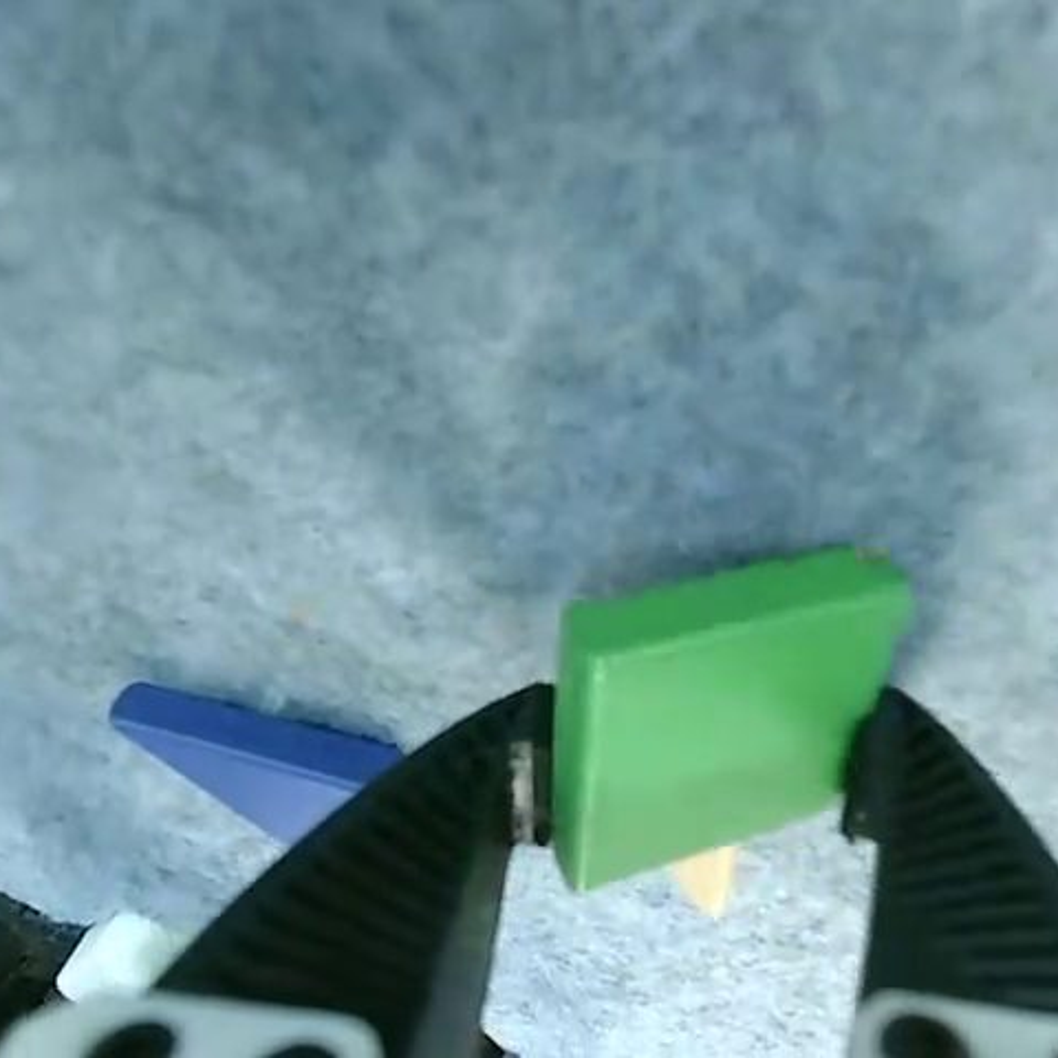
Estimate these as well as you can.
The Euclidean distance from the tan triangle at 704,876 to the green square at 713,695 measures 7cm.
The green square is approximately 4cm in width.
Looking at the tan triangle and the green square, what sits nearer the lens is the green square.
